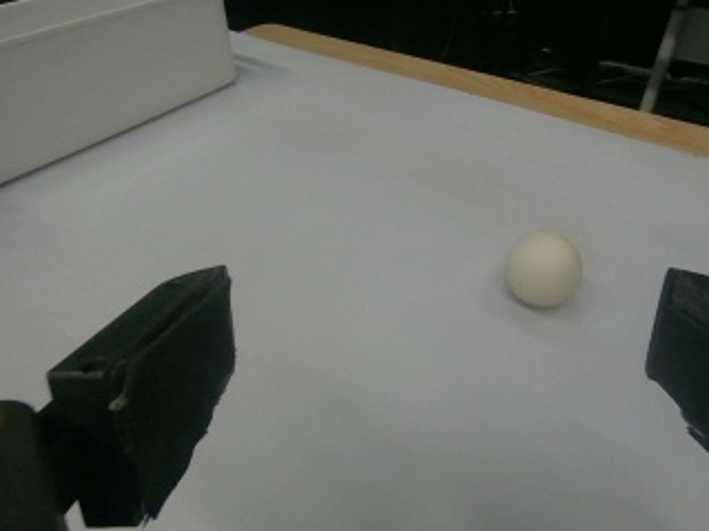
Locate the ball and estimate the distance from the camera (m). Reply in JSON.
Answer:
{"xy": [546, 268], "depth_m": 0.238}

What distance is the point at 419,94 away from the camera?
464 mm

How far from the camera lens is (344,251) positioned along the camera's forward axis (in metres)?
0.304

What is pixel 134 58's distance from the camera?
0.414 m

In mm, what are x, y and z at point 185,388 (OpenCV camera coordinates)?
(-24, 18, 71)

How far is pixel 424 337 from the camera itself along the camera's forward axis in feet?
0.818

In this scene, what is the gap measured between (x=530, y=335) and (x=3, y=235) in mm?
349

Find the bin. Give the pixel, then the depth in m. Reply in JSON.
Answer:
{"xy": [67, 67], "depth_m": 0.380}

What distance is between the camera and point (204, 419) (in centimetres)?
7.8

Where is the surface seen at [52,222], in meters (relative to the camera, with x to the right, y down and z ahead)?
(-0.210, -0.030, 0.351)

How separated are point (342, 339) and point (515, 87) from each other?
1.273 feet

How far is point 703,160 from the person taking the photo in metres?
0.349

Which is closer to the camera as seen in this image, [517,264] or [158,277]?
[517,264]

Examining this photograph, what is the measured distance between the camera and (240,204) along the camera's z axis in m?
0.349

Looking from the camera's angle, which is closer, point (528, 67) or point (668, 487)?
point (668, 487)

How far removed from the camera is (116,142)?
429mm

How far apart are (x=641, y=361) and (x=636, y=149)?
21.5cm

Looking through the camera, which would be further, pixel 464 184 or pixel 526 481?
pixel 464 184

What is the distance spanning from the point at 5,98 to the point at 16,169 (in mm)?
53
